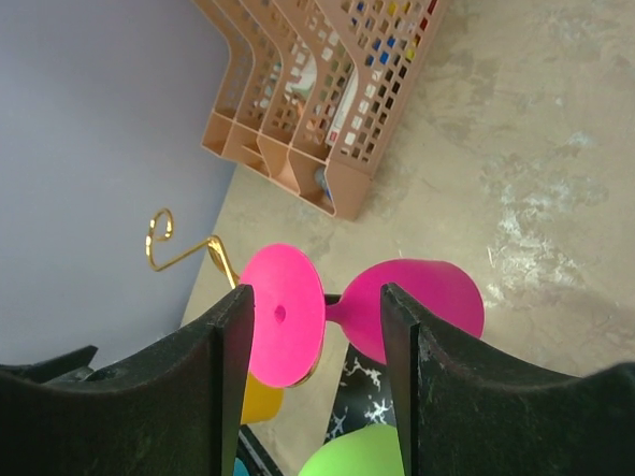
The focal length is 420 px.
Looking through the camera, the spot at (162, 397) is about 63 mm away.
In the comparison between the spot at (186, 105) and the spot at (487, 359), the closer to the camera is the spot at (487, 359).
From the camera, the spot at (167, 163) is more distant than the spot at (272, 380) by 563 mm.
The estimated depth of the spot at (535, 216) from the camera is 425 mm.
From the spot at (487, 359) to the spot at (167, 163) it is 782 mm.
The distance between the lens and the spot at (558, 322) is 396 mm.
